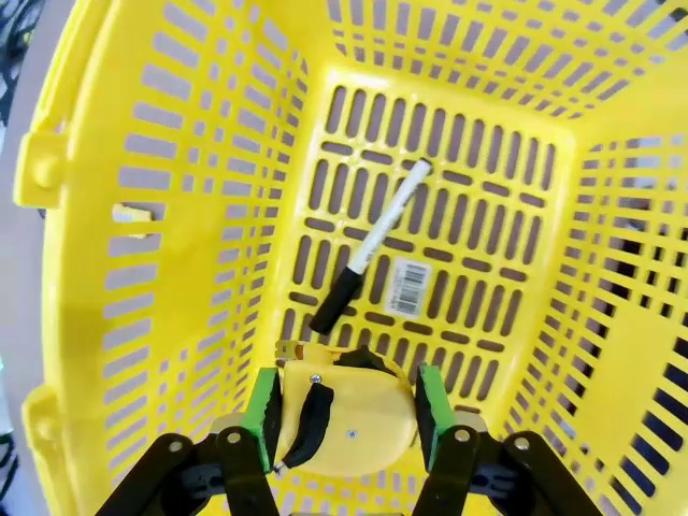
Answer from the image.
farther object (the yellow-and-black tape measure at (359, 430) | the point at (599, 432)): point at (599, 432)
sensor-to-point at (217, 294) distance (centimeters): 19.8
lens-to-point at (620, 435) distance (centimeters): 14.1
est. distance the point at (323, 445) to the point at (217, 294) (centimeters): 10.0
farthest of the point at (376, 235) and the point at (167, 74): point at (376, 235)
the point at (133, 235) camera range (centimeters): 12.6
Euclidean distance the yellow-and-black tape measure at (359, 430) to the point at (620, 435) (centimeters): 12.8
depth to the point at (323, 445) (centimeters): 13.8
